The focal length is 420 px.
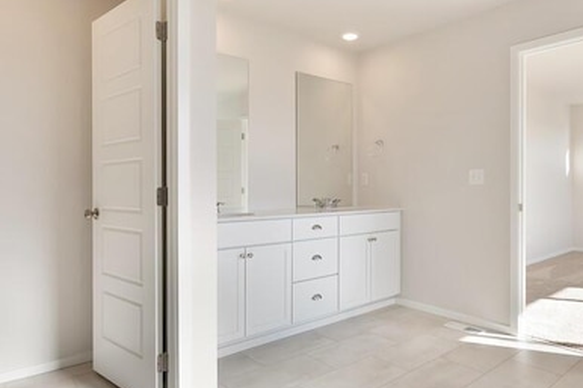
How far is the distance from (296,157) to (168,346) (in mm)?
2196

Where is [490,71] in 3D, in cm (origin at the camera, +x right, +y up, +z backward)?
(158, 97, -321)

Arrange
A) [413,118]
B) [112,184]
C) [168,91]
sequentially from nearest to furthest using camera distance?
[168,91] < [112,184] < [413,118]

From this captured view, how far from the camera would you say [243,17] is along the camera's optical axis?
11.4ft

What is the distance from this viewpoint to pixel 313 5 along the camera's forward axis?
3.23 m

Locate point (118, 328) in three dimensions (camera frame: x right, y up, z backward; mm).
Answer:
(-936, -730, -2347)

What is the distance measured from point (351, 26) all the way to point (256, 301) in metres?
2.46

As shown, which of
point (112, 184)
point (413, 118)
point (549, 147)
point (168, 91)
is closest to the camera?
point (168, 91)

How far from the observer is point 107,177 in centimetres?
244

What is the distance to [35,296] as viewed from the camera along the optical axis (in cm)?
263

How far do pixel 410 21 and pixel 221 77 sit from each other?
1673mm

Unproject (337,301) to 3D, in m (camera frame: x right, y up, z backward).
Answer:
(0.39, -0.87, -3.42)

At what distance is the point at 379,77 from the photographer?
414 cm

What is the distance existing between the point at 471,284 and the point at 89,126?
309cm

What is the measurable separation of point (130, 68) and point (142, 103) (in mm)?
241

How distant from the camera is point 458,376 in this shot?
242 cm

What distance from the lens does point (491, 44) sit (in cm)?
319

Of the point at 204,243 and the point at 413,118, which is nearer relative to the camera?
the point at 204,243

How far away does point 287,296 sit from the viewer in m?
3.10

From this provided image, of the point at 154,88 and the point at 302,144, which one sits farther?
the point at 302,144

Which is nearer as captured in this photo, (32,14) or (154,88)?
(154,88)

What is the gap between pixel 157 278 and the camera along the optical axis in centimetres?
206

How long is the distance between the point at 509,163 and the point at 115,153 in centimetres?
273
